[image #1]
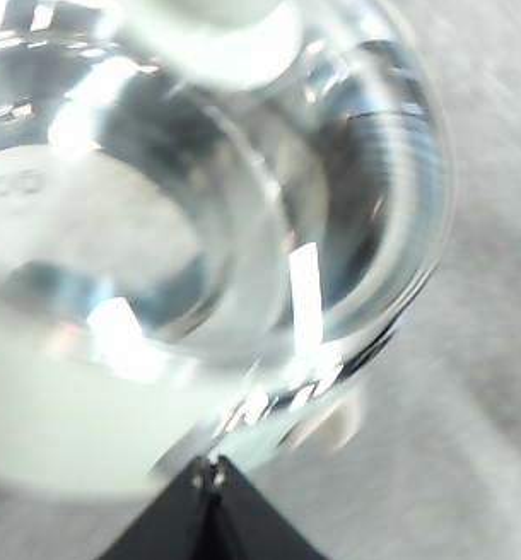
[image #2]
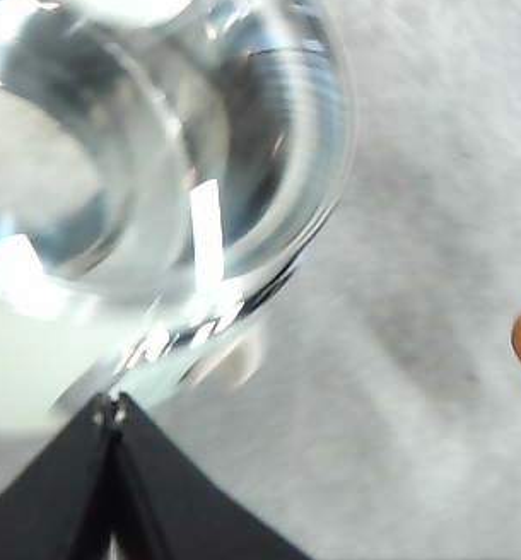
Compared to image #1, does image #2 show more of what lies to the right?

Yes

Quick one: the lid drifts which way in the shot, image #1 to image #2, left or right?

Left

